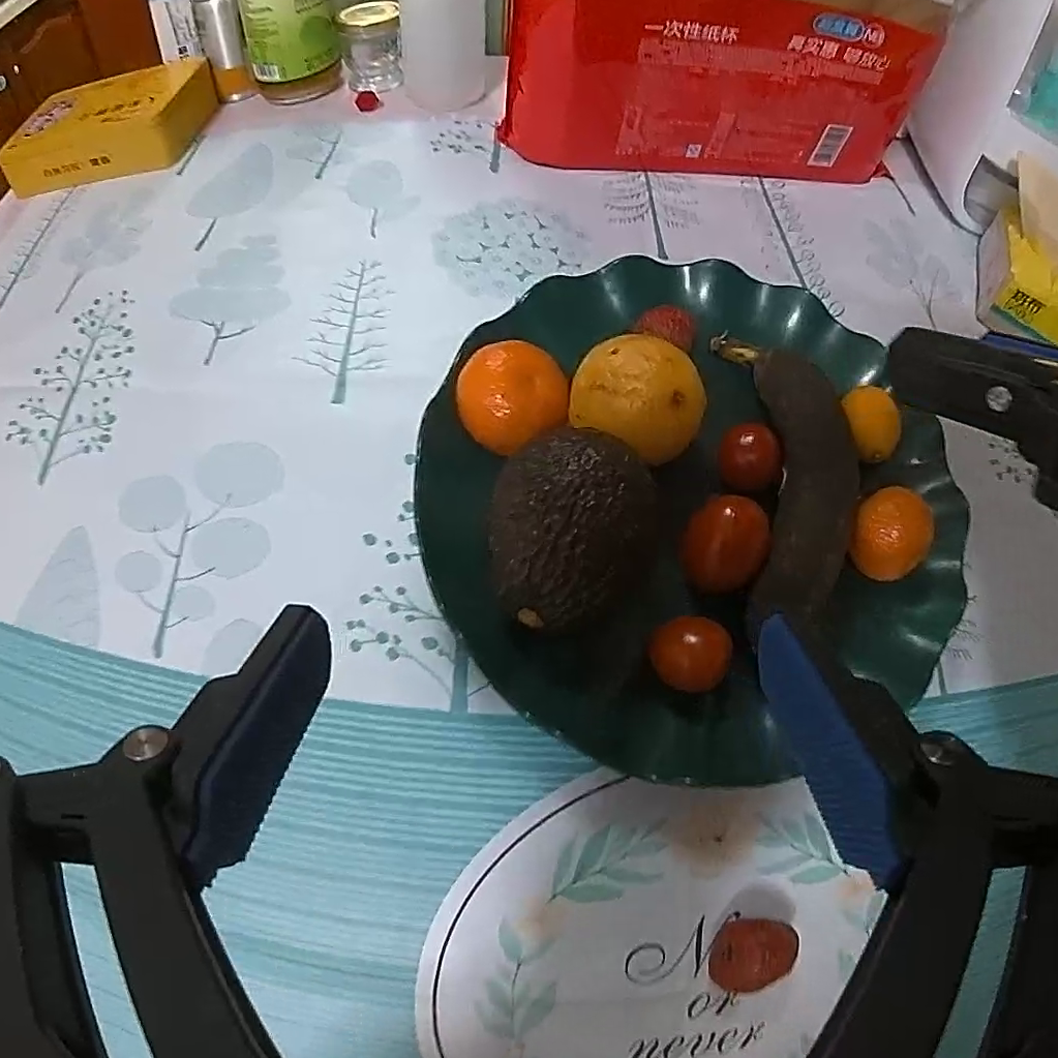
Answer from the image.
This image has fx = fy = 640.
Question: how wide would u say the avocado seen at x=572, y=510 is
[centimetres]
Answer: 5.6

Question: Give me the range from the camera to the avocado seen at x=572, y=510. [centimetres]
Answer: 19.8

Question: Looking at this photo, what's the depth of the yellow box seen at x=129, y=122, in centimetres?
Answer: 34.7

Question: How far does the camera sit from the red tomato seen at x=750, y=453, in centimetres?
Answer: 24.6

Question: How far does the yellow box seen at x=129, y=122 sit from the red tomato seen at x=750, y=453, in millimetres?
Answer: 461

